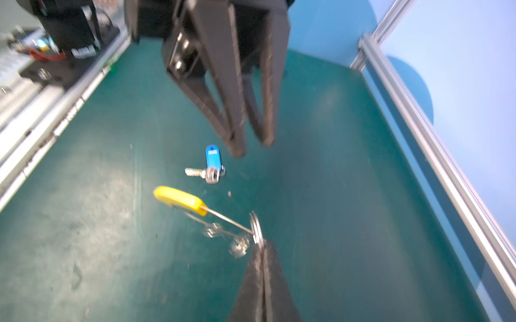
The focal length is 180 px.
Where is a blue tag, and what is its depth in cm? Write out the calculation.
Position in the image: (214, 162)
Endpoints: (212, 144), (214, 167)
Apparent size = √((214 − 212)² + (167 − 144)²) = 23 px
True size ≈ 4.0 cm
Distance from the camera = focal length × true size ÷ apparent size = 180 × 4.0 ÷ 23 = 31.3 cm
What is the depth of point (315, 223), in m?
0.302
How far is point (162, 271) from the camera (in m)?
0.216
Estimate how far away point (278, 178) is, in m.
0.330
